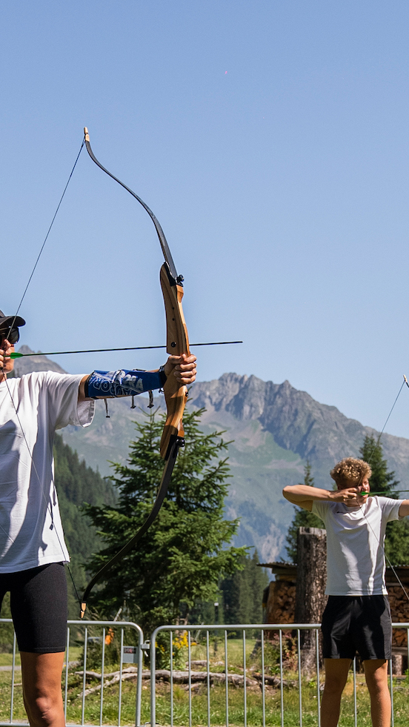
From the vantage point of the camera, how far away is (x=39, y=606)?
4010 mm

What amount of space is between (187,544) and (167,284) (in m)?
21.7

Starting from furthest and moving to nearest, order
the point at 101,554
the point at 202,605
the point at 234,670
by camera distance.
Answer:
the point at 202,605 → the point at 101,554 → the point at 234,670

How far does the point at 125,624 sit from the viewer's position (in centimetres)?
883

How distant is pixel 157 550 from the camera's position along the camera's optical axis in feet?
83.2

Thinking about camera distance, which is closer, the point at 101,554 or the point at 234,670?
the point at 234,670

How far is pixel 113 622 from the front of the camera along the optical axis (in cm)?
850

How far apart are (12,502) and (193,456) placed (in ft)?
74.5

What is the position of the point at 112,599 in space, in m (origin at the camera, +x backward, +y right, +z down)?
(-25.91, -2.35, 6.07)

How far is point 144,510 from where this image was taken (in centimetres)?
2584

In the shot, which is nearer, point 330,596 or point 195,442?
point 330,596

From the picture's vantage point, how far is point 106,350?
191 inches

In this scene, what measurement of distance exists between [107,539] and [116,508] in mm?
1089

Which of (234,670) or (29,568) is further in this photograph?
(234,670)

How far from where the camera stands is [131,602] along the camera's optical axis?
85.5ft

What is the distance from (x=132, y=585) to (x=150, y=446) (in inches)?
142

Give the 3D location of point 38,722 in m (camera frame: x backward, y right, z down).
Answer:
(-4.04, -0.67, 1.45)

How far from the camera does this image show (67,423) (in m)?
4.32

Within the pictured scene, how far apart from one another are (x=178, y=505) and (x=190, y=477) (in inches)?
36.0

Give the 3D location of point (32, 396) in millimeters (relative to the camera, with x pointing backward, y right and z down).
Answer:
(-4319, -724, 142)

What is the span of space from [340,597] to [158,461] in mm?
18476

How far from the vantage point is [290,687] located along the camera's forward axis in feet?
48.5

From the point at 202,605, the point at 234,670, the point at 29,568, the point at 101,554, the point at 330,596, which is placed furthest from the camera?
the point at 202,605
